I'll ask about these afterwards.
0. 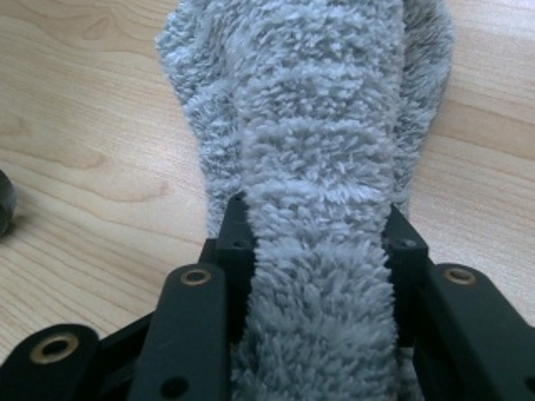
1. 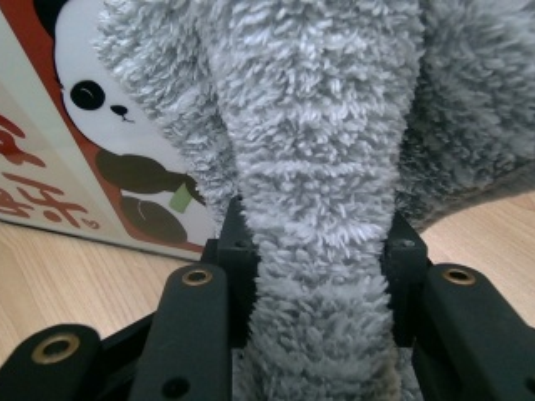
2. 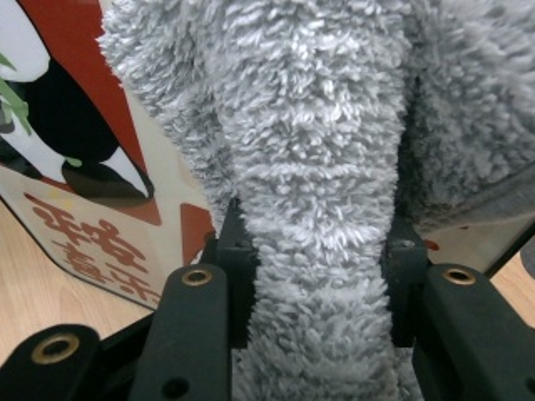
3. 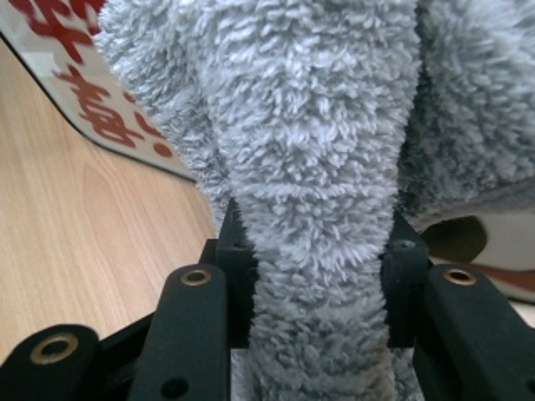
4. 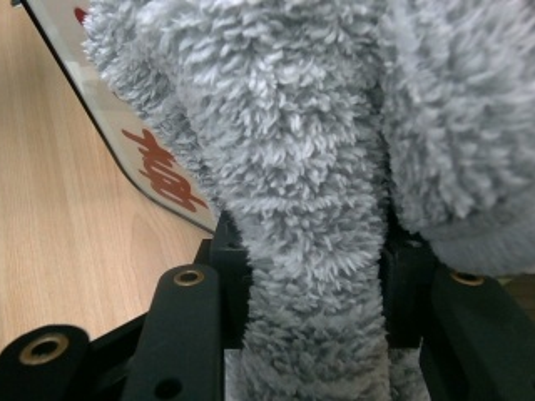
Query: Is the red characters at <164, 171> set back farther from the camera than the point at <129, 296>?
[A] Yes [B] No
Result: [B] No
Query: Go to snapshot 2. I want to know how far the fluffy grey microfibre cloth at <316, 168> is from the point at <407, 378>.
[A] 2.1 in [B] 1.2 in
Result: [A] 2.1 in
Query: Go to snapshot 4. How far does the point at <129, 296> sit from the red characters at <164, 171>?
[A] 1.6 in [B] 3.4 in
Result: [B] 3.4 in
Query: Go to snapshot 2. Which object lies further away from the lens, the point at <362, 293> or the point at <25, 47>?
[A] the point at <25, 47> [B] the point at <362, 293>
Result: [A] the point at <25, 47>
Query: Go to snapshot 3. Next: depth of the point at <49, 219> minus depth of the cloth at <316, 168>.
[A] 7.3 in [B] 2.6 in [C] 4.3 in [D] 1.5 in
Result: [A] 7.3 in
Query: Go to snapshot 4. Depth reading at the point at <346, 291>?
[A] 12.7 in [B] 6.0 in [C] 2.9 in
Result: [C] 2.9 in
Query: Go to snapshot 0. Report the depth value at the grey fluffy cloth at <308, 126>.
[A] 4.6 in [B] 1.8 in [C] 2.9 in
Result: [C] 2.9 in
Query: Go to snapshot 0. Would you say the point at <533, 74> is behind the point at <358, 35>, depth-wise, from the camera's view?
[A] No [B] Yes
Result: [B] Yes
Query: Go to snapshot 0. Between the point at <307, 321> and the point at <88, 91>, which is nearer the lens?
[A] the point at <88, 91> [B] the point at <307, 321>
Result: [B] the point at <307, 321>
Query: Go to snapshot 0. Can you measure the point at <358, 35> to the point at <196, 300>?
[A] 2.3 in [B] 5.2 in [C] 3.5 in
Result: [A] 2.3 in
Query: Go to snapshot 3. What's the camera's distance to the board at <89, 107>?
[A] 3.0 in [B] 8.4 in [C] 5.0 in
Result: [B] 8.4 in
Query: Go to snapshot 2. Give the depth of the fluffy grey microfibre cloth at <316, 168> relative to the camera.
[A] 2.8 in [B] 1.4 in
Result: [A] 2.8 in
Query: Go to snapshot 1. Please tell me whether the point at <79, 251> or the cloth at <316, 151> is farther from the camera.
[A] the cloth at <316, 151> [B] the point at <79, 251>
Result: [B] the point at <79, 251>
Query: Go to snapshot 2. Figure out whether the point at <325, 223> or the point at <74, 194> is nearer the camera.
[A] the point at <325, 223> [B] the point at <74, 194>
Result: [A] the point at <325, 223>
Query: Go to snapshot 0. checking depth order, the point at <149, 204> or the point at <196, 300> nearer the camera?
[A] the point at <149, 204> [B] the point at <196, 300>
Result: [B] the point at <196, 300>
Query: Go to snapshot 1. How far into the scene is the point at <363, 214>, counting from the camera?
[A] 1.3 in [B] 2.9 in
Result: [B] 2.9 in
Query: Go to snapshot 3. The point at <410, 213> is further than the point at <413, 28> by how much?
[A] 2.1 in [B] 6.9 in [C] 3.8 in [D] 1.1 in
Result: [D] 1.1 in
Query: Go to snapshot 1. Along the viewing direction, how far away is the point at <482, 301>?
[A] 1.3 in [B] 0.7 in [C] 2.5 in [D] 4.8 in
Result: [C] 2.5 in
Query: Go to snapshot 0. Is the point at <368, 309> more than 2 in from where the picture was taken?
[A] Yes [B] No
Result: [A] Yes
